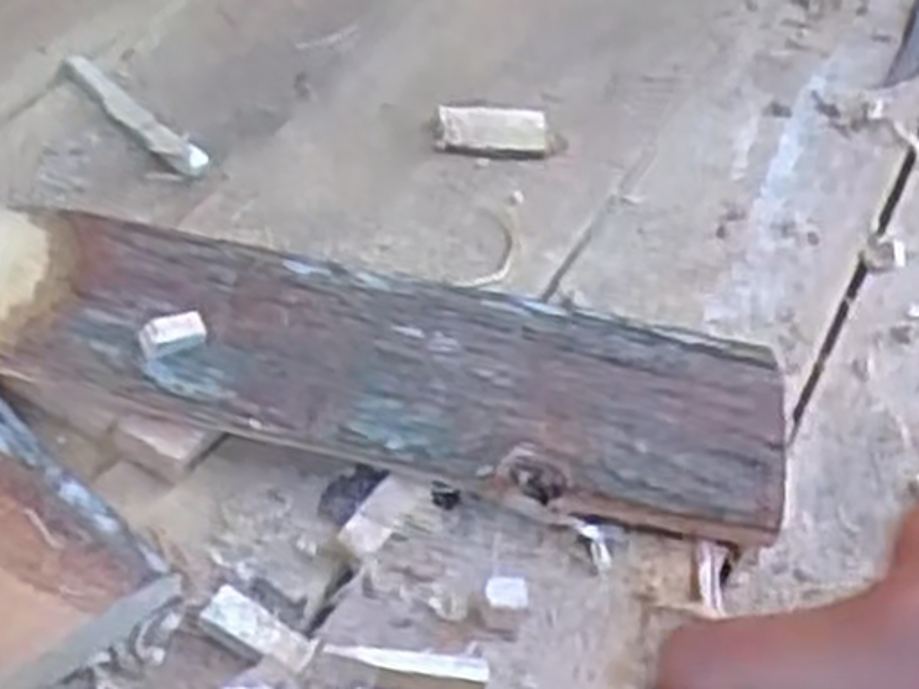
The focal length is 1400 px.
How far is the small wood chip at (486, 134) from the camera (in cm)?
53.3
